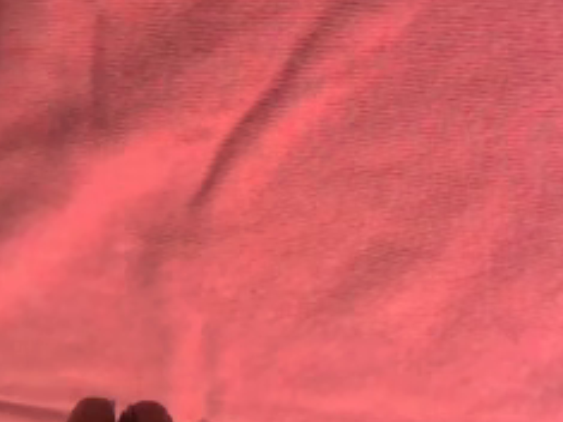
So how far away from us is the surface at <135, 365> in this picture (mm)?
178 millimeters

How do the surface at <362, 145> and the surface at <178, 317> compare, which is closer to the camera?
The surface at <362, 145>

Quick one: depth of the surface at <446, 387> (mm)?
170 millimeters

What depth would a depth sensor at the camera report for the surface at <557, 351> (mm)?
160 millimeters

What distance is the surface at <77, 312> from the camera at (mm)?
170 millimeters

